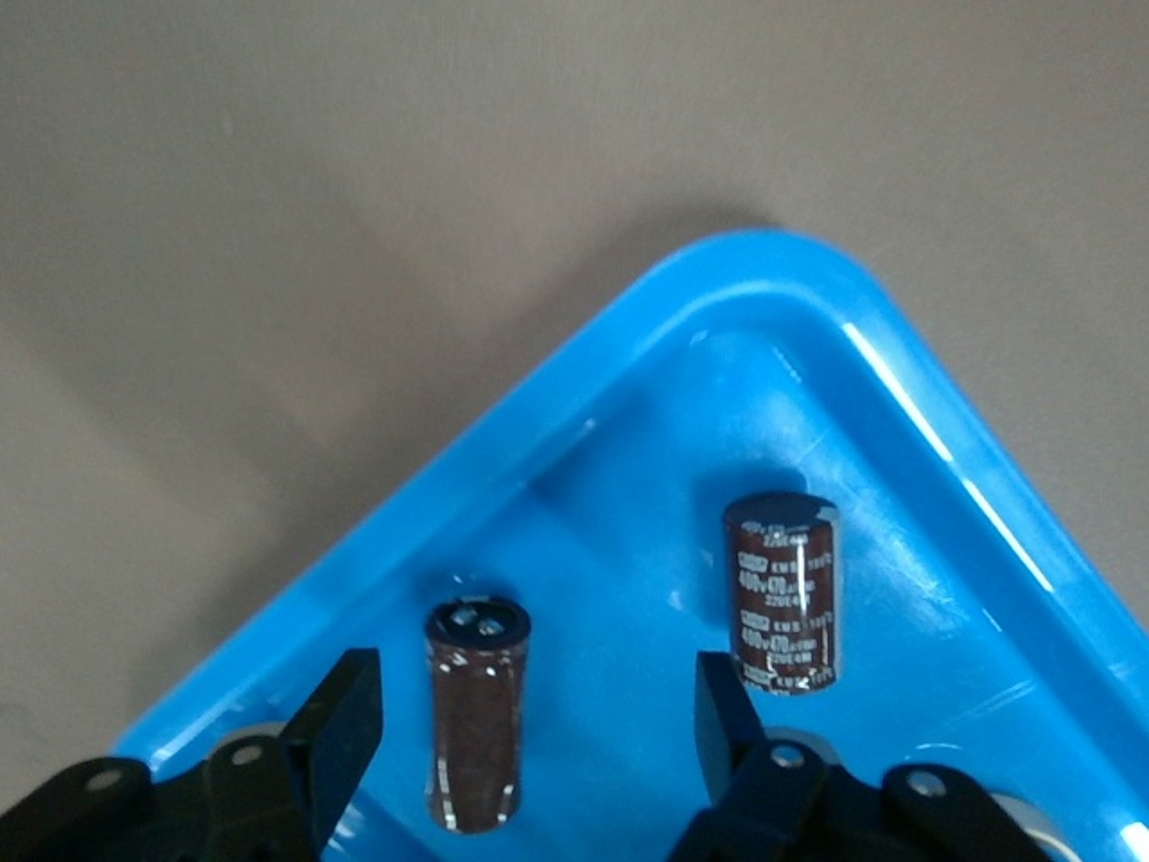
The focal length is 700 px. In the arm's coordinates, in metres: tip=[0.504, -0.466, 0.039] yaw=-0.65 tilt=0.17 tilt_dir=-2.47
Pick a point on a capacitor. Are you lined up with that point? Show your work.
Capacitor: at (478, 710)
Spot straight below the gripper: (550, 615)
Error right in the image: about -0.018 m
Error up in the image: about -0.014 m
Image right, in the arm's axes = (cos(yaw), sin(yaw)) = (cos(-0.65), sin(-0.65)) = (0.796, -0.605)
Image up, in the arm's axes = (-sin(yaw), cos(yaw)) = (0.605, 0.796)
Move = error right * image right + error up * image up = -0.018 * (0.796, -0.605) + (-0.014) * (0.605, 0.796) = (-0.023, 0.000) m
New position = tip + move = (0.504, -0.466) + (-0.023, 0.000) = (0.481, -0.466) m
Length of the move = sqrt((-0.023)^2 + 0.000^2) = 0.023 m
Lined up (within 0.02 m)? 0.023 >= 0.02, so no
